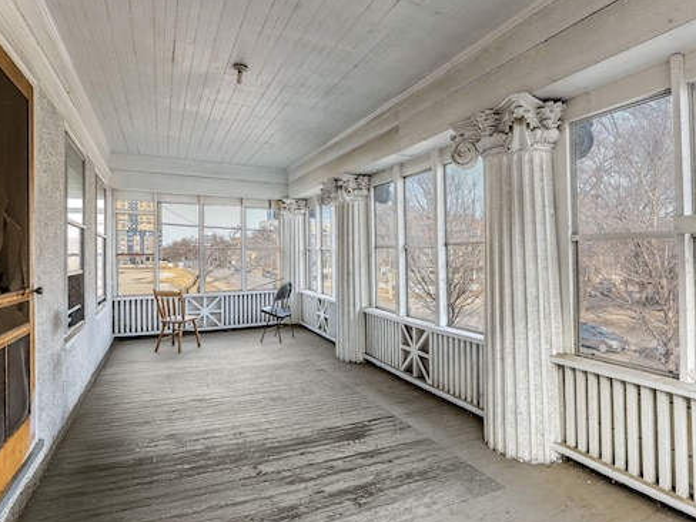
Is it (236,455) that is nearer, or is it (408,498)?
(408,498)

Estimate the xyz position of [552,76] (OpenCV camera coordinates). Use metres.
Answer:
(1.21, -1.09, 2.38)

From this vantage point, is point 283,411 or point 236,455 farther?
point 283,411

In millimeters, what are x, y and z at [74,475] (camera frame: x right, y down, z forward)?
(-1652, 1305, 2719)

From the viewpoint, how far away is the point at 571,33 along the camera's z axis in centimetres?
225

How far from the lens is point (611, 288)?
7.97 feet

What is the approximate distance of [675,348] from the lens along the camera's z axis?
213 cm

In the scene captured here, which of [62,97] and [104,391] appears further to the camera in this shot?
[104,391]

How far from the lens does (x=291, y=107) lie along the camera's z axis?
171 inches

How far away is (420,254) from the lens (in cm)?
438

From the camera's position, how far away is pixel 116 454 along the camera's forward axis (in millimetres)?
3000

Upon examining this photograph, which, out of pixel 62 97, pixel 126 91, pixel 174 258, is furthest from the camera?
pixel 174 258

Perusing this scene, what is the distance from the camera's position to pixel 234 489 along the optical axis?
8.21 ft

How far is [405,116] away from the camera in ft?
12.9

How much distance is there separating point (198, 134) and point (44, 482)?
411 cm

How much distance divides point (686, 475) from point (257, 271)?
6.87m

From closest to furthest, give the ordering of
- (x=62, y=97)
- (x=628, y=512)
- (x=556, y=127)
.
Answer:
(x=628, y=512) → (x=556, y=127) → (x=62, y=97)

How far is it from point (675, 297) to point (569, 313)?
60 cm

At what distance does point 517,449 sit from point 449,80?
108 inches

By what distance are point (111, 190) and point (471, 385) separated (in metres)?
6.21

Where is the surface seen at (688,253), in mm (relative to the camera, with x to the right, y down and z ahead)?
(1722, -39, 2007)

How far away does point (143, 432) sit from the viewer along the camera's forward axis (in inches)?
132

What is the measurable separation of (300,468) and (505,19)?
3.12 m
